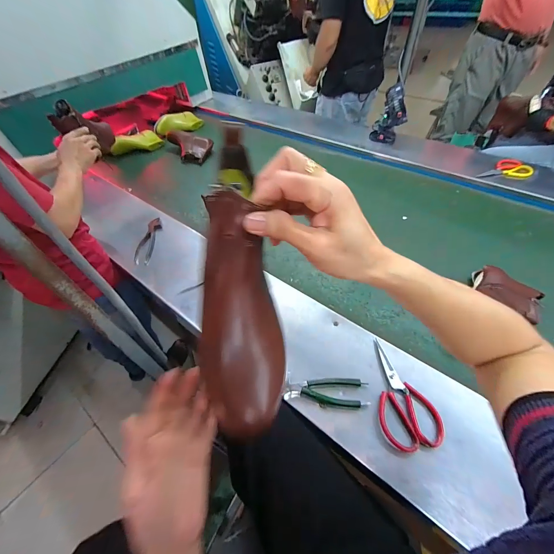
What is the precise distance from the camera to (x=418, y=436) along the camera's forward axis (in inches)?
18.24

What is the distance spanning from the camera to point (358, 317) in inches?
25.81

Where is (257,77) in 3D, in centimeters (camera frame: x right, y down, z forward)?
(-12.7, -132.0, 176.9)

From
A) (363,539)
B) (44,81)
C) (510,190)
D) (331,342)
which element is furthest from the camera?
(44,81)

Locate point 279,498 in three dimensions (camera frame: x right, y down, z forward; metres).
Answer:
(0.004, 0.374, 0.451)

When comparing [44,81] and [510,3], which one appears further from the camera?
[510,3]

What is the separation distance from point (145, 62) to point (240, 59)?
86.0 centimetres

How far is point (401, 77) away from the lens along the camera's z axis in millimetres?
1063

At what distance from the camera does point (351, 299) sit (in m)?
0.70

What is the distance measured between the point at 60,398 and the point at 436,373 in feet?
5.47

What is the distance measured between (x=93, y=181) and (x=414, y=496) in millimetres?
1417

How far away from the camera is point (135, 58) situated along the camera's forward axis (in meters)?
1.30

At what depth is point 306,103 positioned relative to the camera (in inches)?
64.28

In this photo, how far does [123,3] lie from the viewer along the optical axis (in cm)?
116.0

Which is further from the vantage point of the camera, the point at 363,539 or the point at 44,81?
the point at 44,81

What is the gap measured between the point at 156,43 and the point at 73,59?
15.18 inches

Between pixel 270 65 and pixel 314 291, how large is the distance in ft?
5.69

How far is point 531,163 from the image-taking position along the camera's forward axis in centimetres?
102.4

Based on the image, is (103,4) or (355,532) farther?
(103,4)

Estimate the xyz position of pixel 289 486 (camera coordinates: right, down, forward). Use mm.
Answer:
(22, 356, 454)

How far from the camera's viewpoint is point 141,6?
1197 mm

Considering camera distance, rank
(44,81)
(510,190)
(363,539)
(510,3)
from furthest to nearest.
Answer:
(510,3) → (44,81) → (510,190) → (363,539)

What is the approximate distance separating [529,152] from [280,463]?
1.37 metres
